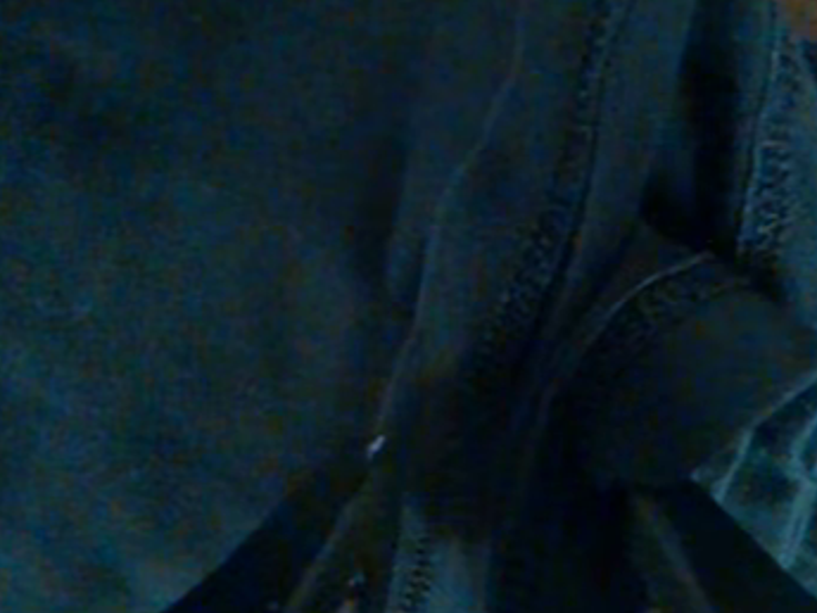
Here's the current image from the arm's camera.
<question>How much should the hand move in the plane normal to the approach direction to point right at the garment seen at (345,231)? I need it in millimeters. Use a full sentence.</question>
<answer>To line the gripper up with the garment seen at (345,231) in its own frame, it should move 20 mm left and 26 mm up.</answer>
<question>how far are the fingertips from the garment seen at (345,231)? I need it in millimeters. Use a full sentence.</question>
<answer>The distance from the fingertips to the garment is 36 mm.</answer>
